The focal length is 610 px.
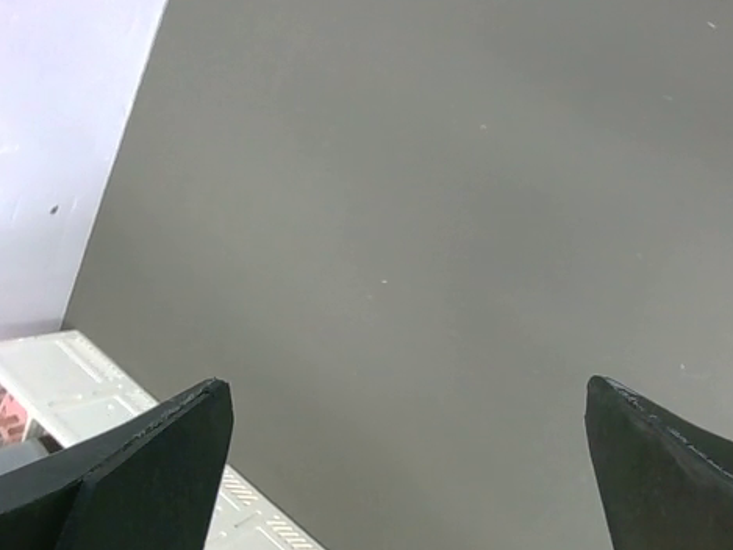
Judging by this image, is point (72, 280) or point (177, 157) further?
point (72, 280)

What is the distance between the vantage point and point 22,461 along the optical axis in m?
0.416

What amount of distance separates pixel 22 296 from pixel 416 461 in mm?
353

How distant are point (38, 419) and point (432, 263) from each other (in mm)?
297

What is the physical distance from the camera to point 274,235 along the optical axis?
1.417ft

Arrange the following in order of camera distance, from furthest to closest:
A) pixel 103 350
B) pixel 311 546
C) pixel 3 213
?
pixel 103 350 > pixel 3 213 > pixel 311 546

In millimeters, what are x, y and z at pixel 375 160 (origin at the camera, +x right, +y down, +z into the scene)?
(6, -71, 388)

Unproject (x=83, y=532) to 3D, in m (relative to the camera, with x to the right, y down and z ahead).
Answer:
(-0.039, 0.035, 0.084)

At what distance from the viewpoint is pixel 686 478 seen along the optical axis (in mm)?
89

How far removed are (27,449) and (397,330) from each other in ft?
0.885

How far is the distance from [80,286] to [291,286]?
225 millimetres

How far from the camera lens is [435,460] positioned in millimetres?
378

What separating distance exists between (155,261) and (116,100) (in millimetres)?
125

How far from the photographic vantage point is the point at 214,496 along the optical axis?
0.454ft

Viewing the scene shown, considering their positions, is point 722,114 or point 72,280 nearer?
point 722,114

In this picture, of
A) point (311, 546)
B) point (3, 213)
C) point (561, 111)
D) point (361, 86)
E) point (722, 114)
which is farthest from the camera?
point (3, 213)

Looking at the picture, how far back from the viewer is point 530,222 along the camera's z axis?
340 millimetres

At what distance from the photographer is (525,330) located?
1.130 feet

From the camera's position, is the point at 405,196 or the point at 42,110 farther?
the point at 42,110

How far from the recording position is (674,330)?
0.999ft

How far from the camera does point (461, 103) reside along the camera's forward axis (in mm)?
358

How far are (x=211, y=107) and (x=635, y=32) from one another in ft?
0.941

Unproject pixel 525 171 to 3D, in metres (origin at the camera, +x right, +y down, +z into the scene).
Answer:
(0.089, -0.058, 0.340)
